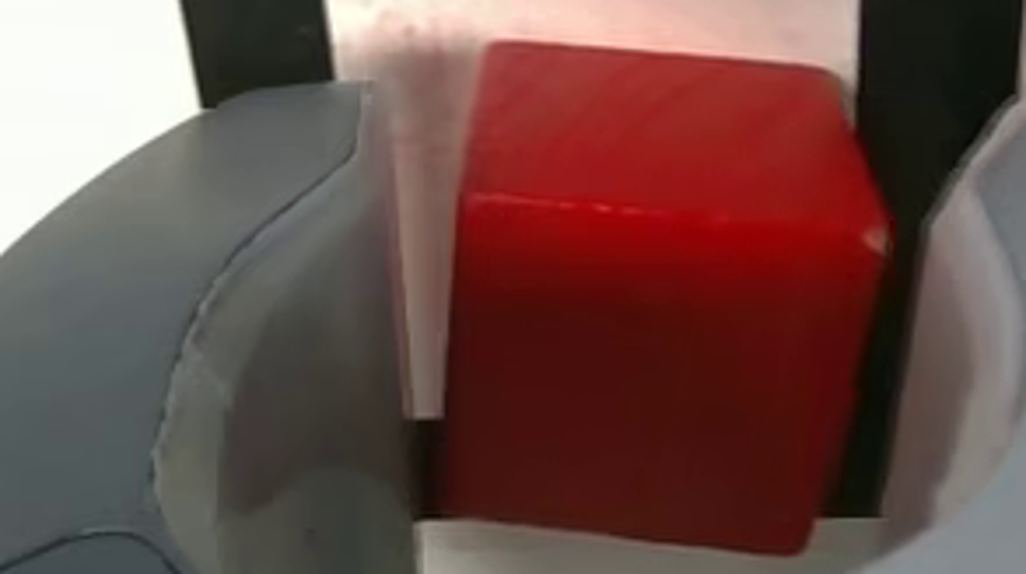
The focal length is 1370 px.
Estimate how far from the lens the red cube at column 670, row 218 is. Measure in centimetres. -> The depth is 12.5 cm.
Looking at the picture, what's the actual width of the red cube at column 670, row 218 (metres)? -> Around 0.038 m, I'd say.
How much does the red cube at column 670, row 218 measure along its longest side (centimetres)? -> Approximately 5.4 cm.
